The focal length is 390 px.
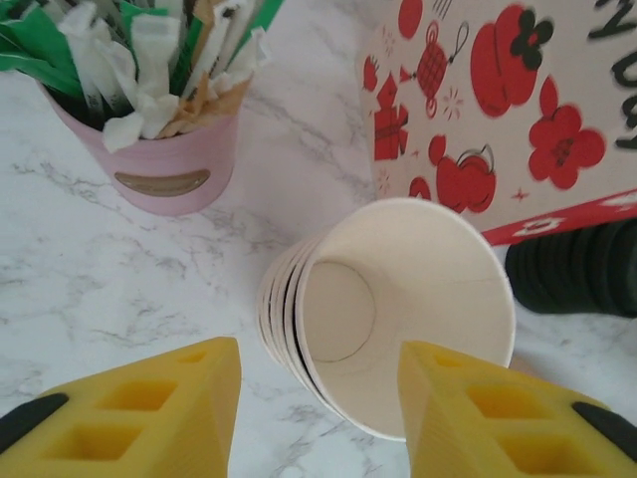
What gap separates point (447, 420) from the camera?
6.2 cm

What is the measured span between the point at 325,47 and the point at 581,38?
0.909 ft

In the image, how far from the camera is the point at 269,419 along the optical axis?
32.4cm

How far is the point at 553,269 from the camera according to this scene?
0.349 meters

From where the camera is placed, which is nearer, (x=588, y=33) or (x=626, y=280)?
(x=588, y=33)

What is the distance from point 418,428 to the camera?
0.079m

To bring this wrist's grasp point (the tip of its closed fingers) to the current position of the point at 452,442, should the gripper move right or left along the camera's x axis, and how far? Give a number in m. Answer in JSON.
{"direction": "right", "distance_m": 0.020}

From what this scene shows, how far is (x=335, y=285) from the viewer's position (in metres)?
0.274

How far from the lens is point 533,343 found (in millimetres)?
404

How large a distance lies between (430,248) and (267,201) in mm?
202

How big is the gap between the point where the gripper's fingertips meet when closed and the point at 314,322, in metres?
0.175

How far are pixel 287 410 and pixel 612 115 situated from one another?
0.299 meters

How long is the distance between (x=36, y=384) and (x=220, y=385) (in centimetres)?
29.3

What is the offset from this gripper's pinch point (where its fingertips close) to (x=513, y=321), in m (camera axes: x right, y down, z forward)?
(0.077, 0.003, 0.058)

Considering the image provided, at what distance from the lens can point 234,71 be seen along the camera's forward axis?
16.1 cm

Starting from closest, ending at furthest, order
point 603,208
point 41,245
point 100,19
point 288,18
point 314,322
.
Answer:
point 100,19 → point 603,208 → point 314,322 → point 41,245 → point 288,18

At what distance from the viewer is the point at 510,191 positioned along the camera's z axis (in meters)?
0.222

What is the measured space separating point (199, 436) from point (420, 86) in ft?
0.948

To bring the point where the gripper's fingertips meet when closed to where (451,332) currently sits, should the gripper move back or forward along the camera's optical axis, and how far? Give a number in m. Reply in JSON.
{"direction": "forward", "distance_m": 0.091}

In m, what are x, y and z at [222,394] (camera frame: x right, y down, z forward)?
(-0.020, 0.033, 0.080)

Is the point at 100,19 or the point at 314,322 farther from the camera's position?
the point at 314,322

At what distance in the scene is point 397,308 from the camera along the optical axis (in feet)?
0.779

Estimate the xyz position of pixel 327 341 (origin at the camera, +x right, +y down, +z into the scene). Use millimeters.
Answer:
(7, 70, 263)

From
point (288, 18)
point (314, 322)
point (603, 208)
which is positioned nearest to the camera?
point (603, 208)

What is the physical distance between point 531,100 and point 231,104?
15.7 centimetres

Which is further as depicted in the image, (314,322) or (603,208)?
(314,322)

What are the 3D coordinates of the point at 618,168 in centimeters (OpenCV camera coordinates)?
(12.8, -2.9, 16.4)
